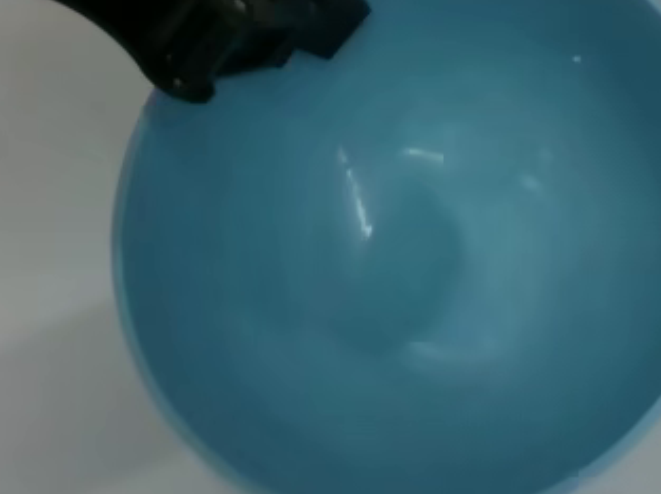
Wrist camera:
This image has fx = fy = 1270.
Estimate the camera's range to point (x=28, y=425). Answer in centimeters.
=> I'd say 38.1 cm.
Estimate the camera's range to point (x=34, y=467). Answer in centimeters.
=> I'd say 37.2 cm.
Estimate the camera's range to point (x=49, y=294). Answer in centimeters.
=> I'd say 41.5 cm.
Estimate the camera's range to point (x=68, y=412). Answer in centimeters.
=> I'd say 38.4 cm.
Estimate the camera's range to point (x=62, y=100). Answer in centimeters.
=> I'd say 47.9 cm.
Estimate the camera's range to point (x=81, y=134). Answer in centimeters.
=> I'd say 46.7 cm.
Where along the depth axis is point (x=106, y=374), counting from the camera (centimeters)?
=> Looks like 39.4 cm.
